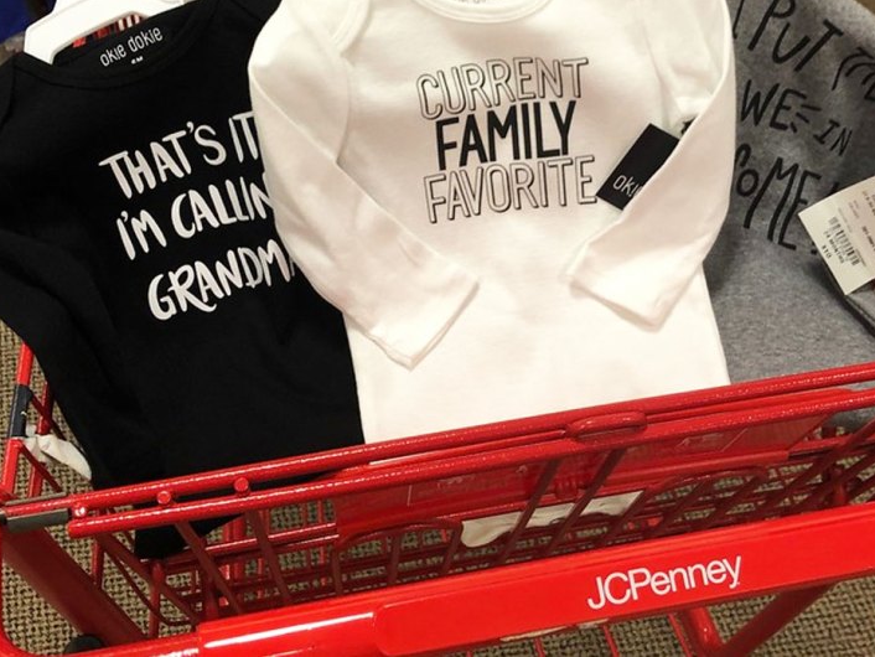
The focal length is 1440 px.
Operator: what is distance of the black hang tag at pixel (637, 166) to the camera
Robot: 86.6cm.
Operator: Are the camera and the white baby bodysuit at pixel (503, 172) separated by more than 40cm? True or false?
Robot: True.
Operator: Please give distance of the white baby bodysuit at pixel (503, 172) from the black hang tag at pixel (637, 166).
Robot: 8.1cm.
Operator: which of the spot at (50, 283) and the gray sweatshirt at pixel (827, 146) does the camera see from farther away
Robot: The gray sweatshirt at pixel (827, 146).
Operator: How far back from the lens is the spot at (431, 384)?
Robot: 82.2cm.
